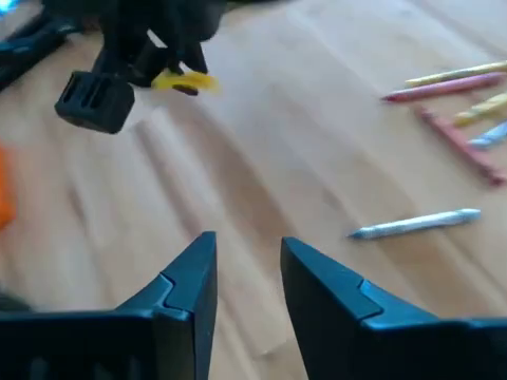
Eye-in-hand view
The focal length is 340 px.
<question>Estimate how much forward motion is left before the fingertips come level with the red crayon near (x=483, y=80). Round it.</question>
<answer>20 cm</answer>
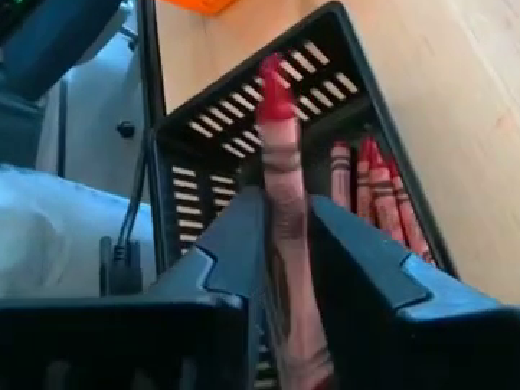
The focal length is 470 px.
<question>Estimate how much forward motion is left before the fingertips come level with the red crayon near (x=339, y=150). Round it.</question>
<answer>10 cm</answer>
